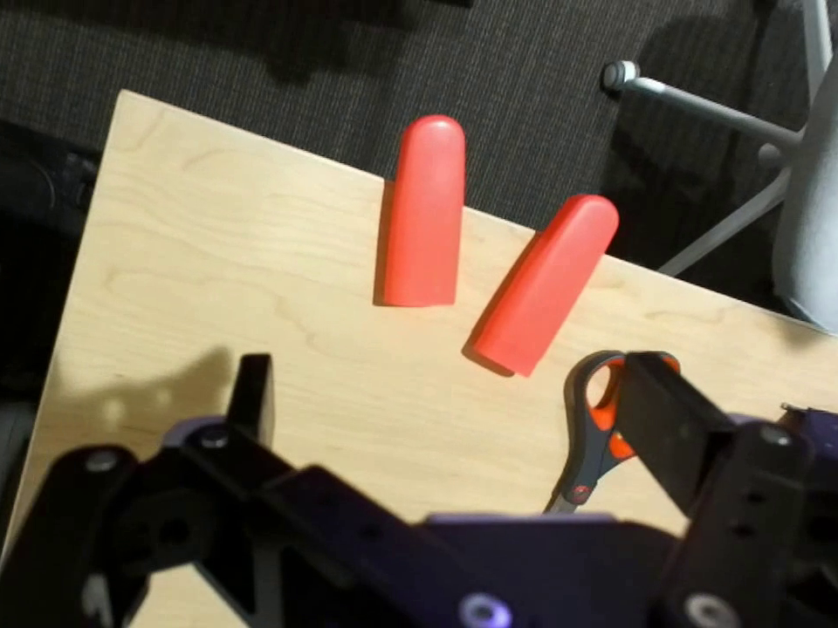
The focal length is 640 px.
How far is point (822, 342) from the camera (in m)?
0.45
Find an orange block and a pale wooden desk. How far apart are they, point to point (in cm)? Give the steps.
Orange block: at (426, 216), depth ≈ 36.4 cm
Pale wooden desk: at (291, 261), depth ≈ 36.9 cm
Offset across the image ≈ 8.1 cm
Depth offset = 36.9 - 36.4 = 0.5 cm
Distance = sqrt(offset across the image^2 + depth offset^2) = sqrt(8.1^2 + 0.5^2) = 8.1 cm
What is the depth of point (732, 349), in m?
0.44
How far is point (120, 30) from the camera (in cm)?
104.9
